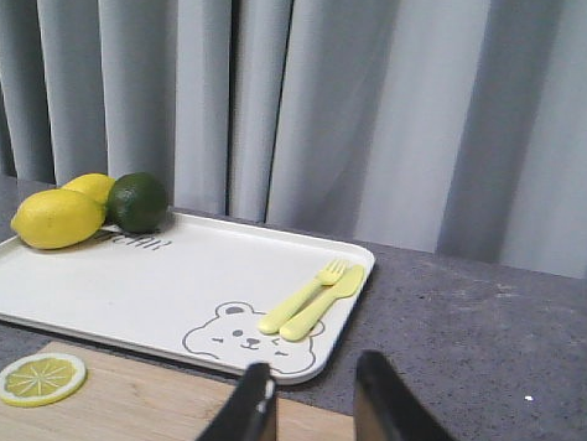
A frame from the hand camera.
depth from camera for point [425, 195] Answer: About 722 mm from the camera.
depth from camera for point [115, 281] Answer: About 604 mm from the camera.
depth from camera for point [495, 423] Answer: About 441 mm from the camera.
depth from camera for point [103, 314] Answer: About 549 mm from the camera.
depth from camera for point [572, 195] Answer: About 681 mm from the camera.
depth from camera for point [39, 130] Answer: About 872 mm from the camera.
